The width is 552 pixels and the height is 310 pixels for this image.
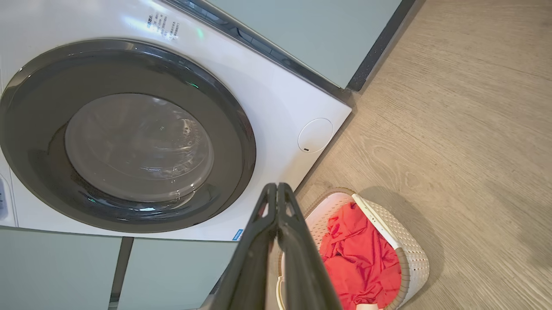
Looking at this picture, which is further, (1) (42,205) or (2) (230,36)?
(1) (42,205)

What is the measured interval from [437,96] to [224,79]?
45.7 centimetres

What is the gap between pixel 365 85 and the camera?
0.624 meters

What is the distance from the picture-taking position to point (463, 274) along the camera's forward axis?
0.341 metres

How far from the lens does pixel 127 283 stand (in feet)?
2.428

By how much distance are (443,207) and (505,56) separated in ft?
0.982

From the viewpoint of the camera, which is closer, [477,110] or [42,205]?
[477,110]

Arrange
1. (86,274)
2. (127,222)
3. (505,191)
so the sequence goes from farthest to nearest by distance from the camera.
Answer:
(86,274) > (127,222) > (505,191)

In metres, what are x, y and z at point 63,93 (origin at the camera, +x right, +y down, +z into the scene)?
(-0.368, -0.104, 0.357)

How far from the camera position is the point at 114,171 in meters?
0.507

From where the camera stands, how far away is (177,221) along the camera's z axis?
59.8 centimetres

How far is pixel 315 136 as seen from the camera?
2.006 feet

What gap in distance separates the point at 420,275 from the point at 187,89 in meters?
0.512

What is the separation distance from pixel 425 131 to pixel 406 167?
0.287 ft

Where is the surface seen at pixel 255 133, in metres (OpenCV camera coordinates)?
(-0.047, -0.051, 0.540)

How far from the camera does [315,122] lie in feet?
1.911

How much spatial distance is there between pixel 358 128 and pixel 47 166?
2.411ft

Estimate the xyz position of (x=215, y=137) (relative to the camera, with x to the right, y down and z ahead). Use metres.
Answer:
(-0.136, -0.037, 0.495)

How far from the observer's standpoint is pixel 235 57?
0.431 metres

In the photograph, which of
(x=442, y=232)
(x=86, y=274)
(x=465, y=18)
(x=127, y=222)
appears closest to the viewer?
(x=442, y=232)

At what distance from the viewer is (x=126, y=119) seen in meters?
0.446

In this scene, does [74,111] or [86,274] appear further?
[86,274]

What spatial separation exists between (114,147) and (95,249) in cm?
36.2
